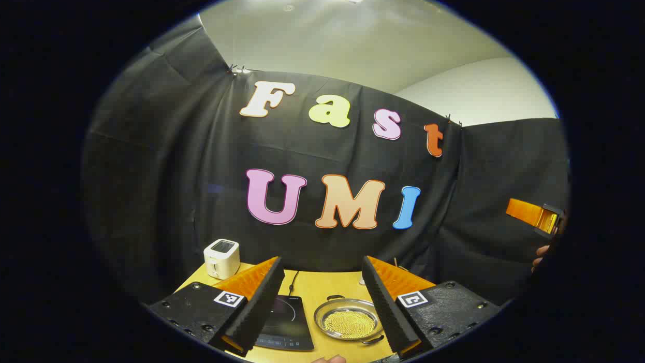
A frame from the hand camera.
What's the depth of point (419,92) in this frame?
194.0 centimeters.
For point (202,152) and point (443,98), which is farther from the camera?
Point (443,98).
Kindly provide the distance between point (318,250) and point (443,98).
237.1 centimeters.
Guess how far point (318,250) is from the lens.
78.6 centimeters.
